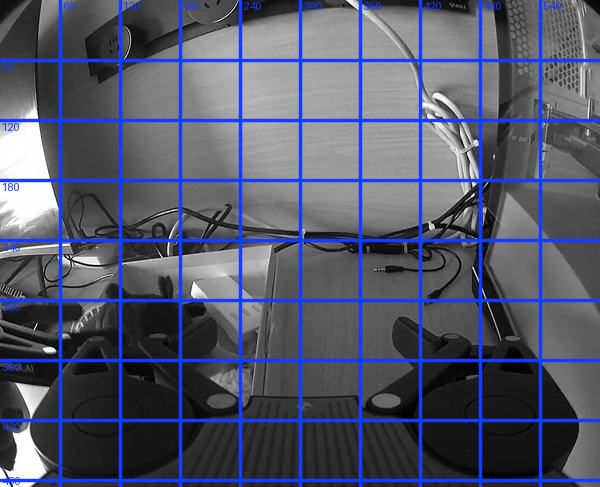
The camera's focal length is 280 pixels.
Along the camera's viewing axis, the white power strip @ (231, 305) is 25.3 cm out.
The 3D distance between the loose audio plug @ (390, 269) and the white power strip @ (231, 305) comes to 18.2 cm.
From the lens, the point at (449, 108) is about 22.3 cm away.
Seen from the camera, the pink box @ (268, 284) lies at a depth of 22.8 cm.
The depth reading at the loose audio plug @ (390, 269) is 31.6 cm.
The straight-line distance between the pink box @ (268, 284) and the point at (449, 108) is 24.2 cm.
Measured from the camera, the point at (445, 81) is 22.9 cm away.
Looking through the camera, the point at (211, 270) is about 29.0 cm away.
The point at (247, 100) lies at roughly 28.2 cm from the camera.
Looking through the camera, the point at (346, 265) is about 34.0 cm away.
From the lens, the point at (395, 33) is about 16.4 cm away.
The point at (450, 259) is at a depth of 31.7 cm.
